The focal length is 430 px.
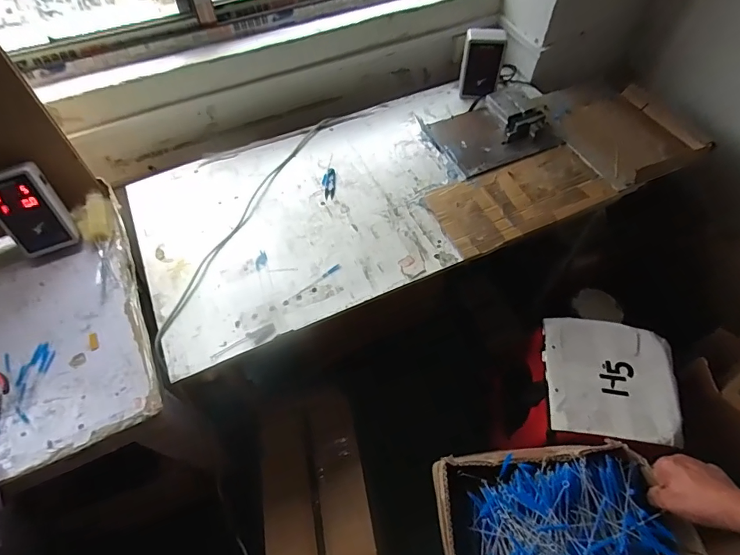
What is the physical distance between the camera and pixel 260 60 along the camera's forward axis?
1.216m

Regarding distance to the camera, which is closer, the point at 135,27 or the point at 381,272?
the point at 381,272

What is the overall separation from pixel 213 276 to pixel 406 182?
0.545 m

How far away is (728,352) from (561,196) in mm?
703

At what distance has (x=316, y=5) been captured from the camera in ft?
3.941

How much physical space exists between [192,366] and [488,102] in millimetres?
1072

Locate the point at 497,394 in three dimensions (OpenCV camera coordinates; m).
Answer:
(0.376, 0.347, 1.273)

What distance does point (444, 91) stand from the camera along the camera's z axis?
53.96 inches

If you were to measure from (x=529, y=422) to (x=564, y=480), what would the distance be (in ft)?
1.828

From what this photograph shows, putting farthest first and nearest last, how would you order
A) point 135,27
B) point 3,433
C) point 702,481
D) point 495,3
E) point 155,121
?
1. point 495,3
2. point 155,121
3. point 135,27
4. point 3,433
5. point 702,481

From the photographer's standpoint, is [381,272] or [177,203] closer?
[381,272]

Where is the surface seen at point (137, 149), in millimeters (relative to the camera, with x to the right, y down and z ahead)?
(-666, -367, 1230)

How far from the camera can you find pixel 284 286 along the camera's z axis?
0.959 m

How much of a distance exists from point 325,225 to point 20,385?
0.694 metres

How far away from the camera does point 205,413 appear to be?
3.340ft

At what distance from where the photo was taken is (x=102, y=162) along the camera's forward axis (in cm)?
120.3

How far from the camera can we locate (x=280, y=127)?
132.5 cm

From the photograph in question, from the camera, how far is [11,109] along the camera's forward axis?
2.920ft

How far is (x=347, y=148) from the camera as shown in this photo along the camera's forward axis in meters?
1.225

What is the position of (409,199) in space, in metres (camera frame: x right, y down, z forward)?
(0.101, -0.200, 1.109)

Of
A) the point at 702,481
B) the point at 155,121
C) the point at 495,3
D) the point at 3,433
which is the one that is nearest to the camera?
the point at 702,481

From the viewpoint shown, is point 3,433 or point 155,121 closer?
point 3,433

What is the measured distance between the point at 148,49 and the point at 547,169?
1.087m
